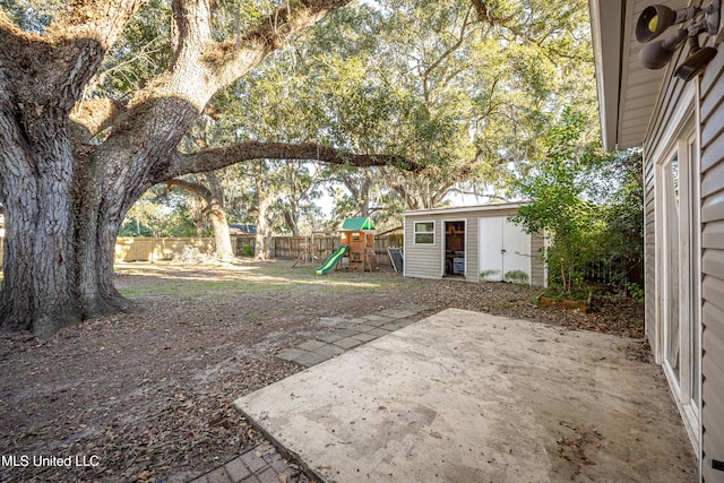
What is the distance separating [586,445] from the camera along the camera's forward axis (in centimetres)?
166

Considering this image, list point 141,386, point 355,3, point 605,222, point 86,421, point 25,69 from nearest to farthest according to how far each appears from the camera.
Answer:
1. point 86,421
2. point 141,386
3. point 25,69
4. point 605,222
5. point 355,3

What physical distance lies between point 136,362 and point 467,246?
8.02 meters

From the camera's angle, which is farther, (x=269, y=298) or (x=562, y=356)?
(x=269, y=298)

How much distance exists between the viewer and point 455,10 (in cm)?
922

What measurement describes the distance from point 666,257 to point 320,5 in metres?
5.90

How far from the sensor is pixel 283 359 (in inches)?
116

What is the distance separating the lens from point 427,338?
345 cm

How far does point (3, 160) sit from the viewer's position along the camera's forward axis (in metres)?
3.42

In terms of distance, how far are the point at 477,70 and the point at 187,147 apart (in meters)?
13.6

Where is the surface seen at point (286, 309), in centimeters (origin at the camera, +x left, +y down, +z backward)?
(127, 114, -517)

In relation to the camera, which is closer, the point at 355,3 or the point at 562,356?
the point at 562,356

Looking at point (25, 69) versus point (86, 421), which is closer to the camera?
point (86, 421)

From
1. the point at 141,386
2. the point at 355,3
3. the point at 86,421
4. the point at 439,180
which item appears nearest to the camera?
the point at 86,421

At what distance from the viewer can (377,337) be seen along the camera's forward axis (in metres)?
3.54

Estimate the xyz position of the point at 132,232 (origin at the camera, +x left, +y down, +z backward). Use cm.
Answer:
(2045, -81, -2742)

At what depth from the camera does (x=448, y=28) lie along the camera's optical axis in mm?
9992

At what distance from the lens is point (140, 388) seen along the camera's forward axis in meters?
2.46

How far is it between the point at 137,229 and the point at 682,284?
3327cm

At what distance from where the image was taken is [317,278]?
951 centimetres

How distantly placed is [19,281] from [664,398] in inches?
253

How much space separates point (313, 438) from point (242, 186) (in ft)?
63.0

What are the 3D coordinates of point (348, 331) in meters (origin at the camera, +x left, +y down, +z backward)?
(0.16, 1.11, -3.78)
